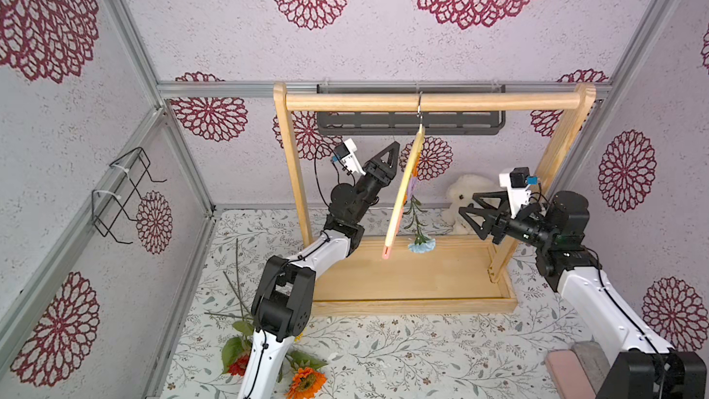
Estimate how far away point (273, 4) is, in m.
0.808
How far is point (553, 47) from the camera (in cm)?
88.7
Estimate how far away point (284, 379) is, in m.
0.871
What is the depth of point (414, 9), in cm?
82.1
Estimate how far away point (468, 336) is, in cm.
94.5
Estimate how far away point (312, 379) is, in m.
0.837
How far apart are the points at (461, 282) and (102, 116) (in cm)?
96.6
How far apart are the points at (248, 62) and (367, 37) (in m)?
0.303
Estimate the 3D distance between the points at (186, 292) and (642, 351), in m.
1.058
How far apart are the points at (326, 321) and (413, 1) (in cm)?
79.8
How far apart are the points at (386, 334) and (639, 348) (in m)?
0.582
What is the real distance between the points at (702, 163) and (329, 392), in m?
0.923
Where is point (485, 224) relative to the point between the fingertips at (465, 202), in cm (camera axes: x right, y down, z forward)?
2.4, 5.0, -5.7
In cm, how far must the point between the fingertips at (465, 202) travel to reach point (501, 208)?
8.7
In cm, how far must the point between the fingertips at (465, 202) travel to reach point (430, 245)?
20.7
